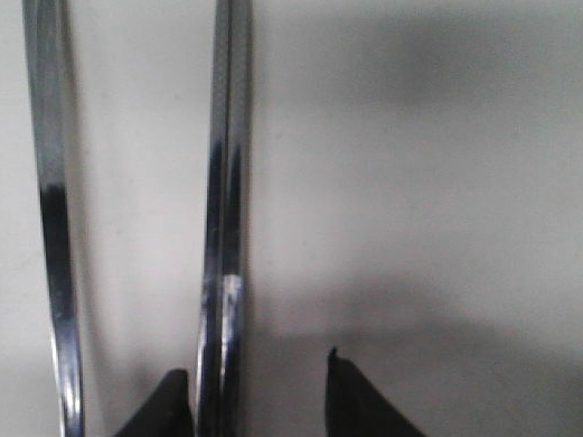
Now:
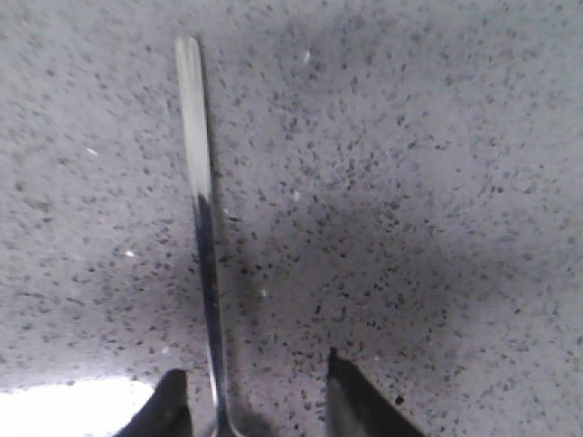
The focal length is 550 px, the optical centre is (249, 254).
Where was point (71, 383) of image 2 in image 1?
out of view
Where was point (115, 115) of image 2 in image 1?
out of view
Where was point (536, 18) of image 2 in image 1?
out of view
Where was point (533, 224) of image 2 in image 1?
out of view
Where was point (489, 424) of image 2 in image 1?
out of view
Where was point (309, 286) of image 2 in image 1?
out of view
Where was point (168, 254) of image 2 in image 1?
out of view
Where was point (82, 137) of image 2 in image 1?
out of view
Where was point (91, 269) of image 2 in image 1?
out of view
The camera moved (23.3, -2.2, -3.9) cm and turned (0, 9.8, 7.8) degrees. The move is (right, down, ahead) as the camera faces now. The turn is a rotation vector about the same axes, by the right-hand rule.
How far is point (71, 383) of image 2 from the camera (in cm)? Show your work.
In image 1: out of view, so can't triangulate
Depth ≈ 19.4 cm
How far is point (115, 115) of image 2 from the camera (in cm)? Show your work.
In image 1: out of view, so can't triangulate
Depth ≈ 19.5 cm
